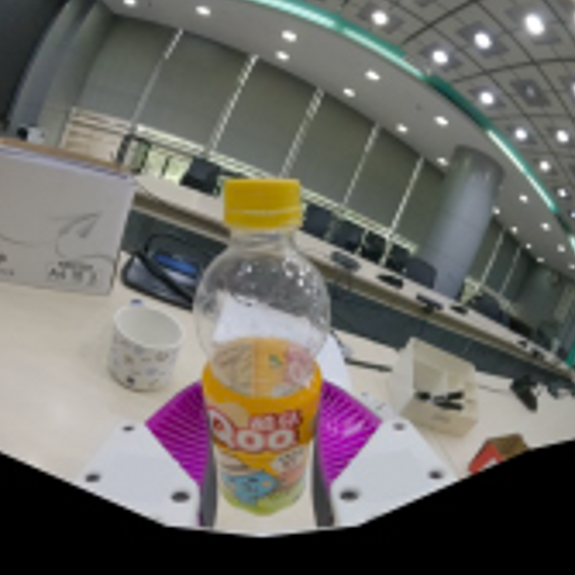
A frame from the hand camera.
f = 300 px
The point at [390, 211] has a depth from the camera of 19.8 ft.
Comparing the point at [153, 149] and the point at [63, 80], the more distant object is the point at [153, 149].
Given the point at [469, 318] and the point at [146, 249], the farther one from the lens is the point at [469, 318].
